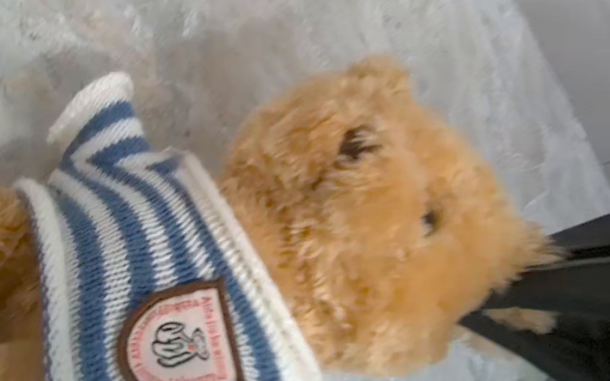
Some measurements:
1. Measure the straight-line distance from the blue-and-white striped shirt near (129,252) to the spot at pixel (121,340). (in millimetres)
25 mm
2. Measure the straight-line distance from the spot at pixel (169,220) to the spot at pixel (294,1). (in millimetres)
248 mm
3. Measure the straight-line distance from the spot at pixel (217,91) to the spot at pixel (455,272). (in millimetres)
174 mm
